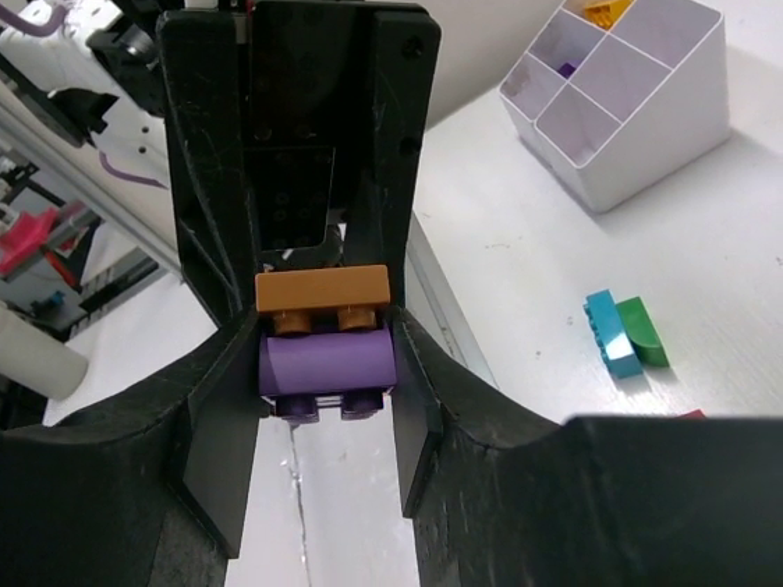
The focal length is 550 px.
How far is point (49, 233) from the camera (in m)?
1.339
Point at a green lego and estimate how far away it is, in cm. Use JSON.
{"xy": [645, 339], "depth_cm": 40.5}
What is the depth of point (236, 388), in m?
0.106
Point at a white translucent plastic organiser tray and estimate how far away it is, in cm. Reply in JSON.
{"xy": [638, 112], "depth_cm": 45.7}
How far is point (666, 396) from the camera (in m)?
0.402
